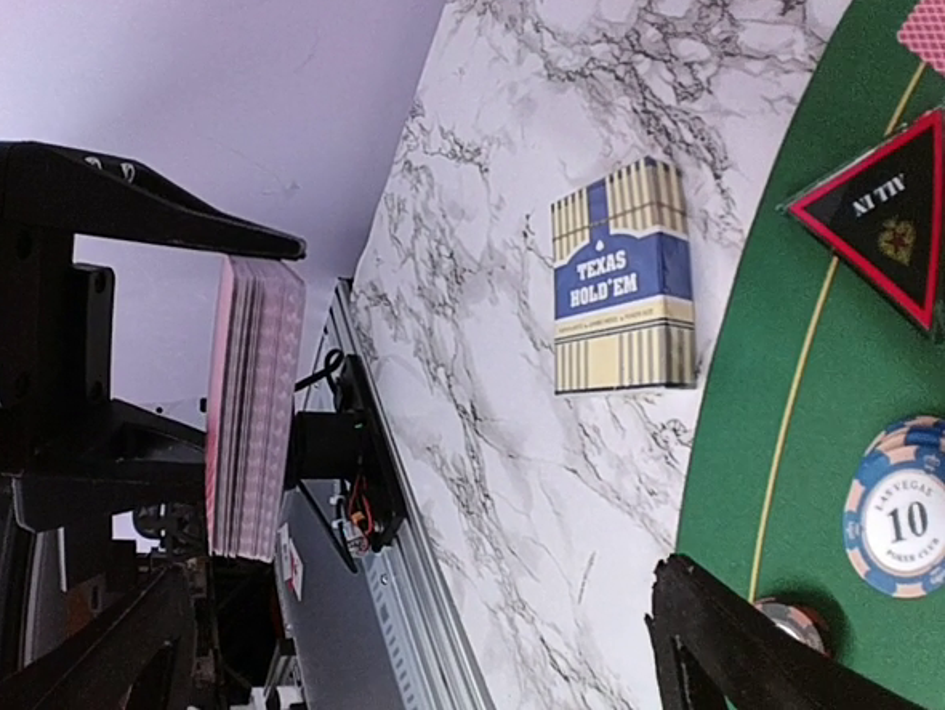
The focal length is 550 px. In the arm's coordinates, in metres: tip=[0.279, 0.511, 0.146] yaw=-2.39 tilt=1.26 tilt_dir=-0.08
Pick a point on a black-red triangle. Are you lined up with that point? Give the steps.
Black-red triangle: at (875, 212)
Spot straight below the gripper: (778, 529)
Gap right in the picture ≈ 0.059 m
Gap up in the picture ≈ 0.085 m
Picture right, in the arm's axes = (cos(yaw), sin(yaw)) = (cos(-2.39), sin(-2.39)) = (-0.731, -0.683)
Picture up, in the arm's axes = (-sin(yaw), cos(yaw)) = (0.683, -0.731)
Move = gap right · picture right + gap up · picture up = 0.059 · (-0.731, -0.683) + 0.085 · (0.683, -0.731) = (0.015, -0.102) m
Target = tip + move = (0.279, 0.511) + (0.015, -0.102) = (0.294, 0.409) m
Length of the move = √(0.015² + (-0.102)²) = 0.103 m
Lined up (within 0.02 m)? 0.103 ≥ 0.02, so no
